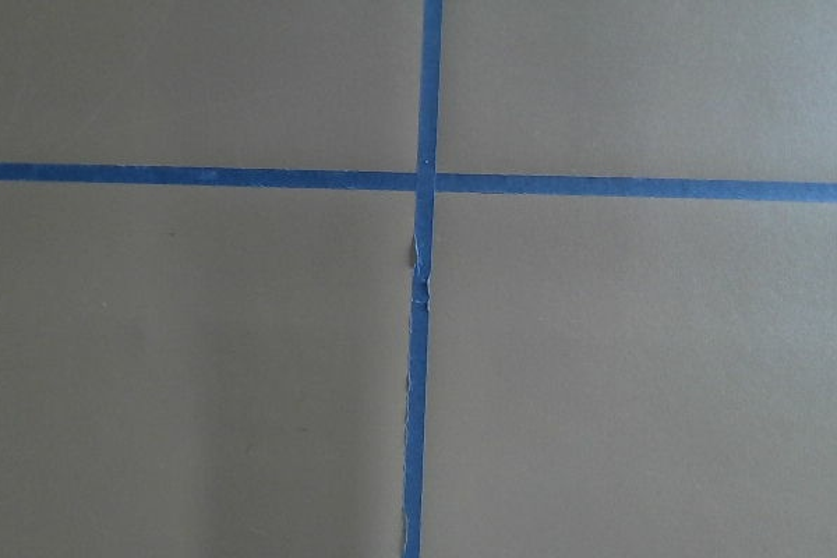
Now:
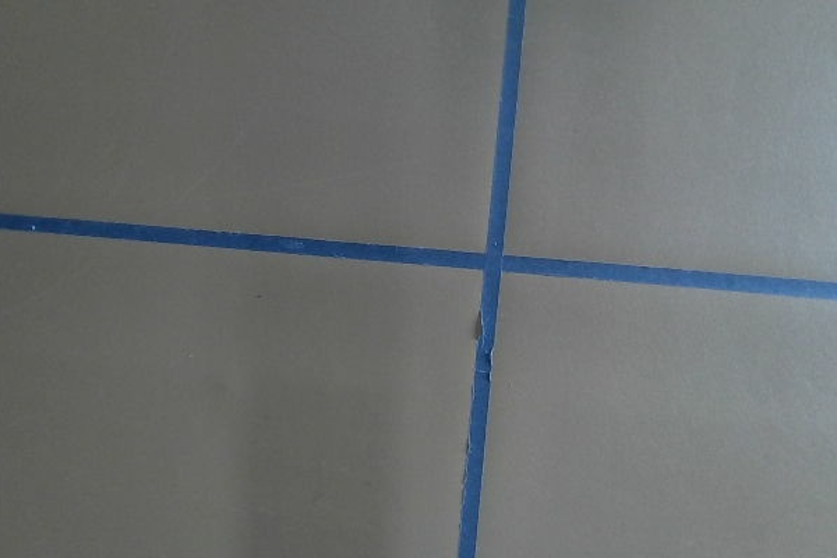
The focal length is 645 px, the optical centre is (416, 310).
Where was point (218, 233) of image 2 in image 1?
[123, 167]
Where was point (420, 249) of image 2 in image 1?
[345, 171]
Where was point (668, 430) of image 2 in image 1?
[623, 353]
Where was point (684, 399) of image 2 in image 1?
[638, 319]
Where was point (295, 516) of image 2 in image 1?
[228, 469]
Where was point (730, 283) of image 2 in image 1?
[684, 190]
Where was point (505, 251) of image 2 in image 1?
[438, 169]
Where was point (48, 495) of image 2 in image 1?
out of view
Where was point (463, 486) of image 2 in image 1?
[406, 425]
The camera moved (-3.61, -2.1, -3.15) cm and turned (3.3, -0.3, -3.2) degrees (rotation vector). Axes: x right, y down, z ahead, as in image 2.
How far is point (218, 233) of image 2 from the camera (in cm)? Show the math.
Match in image 1: (123, 167)
Lens distortion: small
Corrected for the turn = (123, 167) rotated by (-3.3, 0.3, 3.2) degrees = (138, 190)
Parallax in x = 138 − 218 = -80 px
Pixels from centre = 138 − 416 = -278 px
Depth = (focal length × move right − pixels from centre × move ahead) / parallax = (645 × (-3.61) − (-278) × (-3.15)) / (-80) = (-2328.45 − 875.7) / (-80) = -3204.15 / (-80) = 40.1 cm
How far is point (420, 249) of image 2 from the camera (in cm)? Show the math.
Match in image 1: (345, 171)
Lens distortion: small
Corrected for the turn = (345, 171) rotated by (-3.3, 0.3, 3.2) degrees = (356, 206)
Parallax in x = 356 − 420 = -64 px
Pixels from centre = 356 − 416 = -60 px
Depth = (focal length × move right − pixels from centre × move ahead) / parallax = (645 × (-3.61) − (-60) × (-3.15)) / (-64) = (-2328.45 − 189) / (-64) = -2517.45 / (-64) = 39.3 cm
